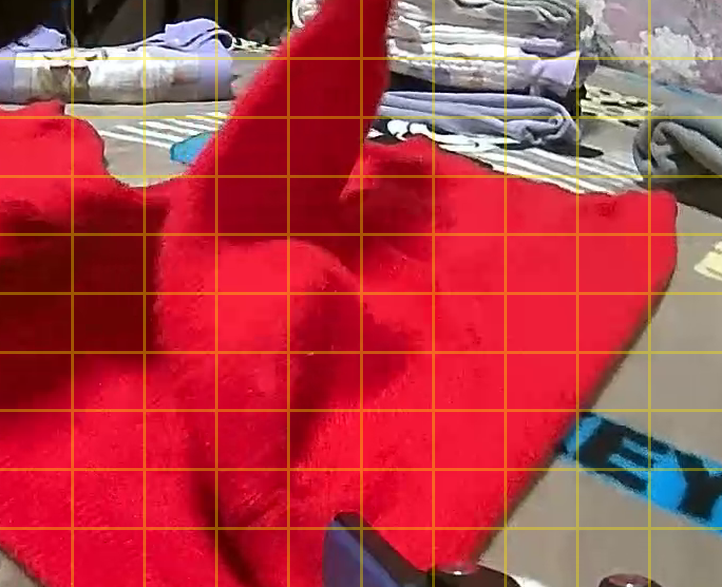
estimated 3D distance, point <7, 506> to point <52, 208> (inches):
7.1
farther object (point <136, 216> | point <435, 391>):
point <136, 216>
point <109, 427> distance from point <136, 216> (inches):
5.8
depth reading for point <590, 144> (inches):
24.6
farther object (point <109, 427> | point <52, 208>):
point <52, 208>
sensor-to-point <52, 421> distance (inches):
7.7
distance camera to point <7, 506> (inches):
6.6
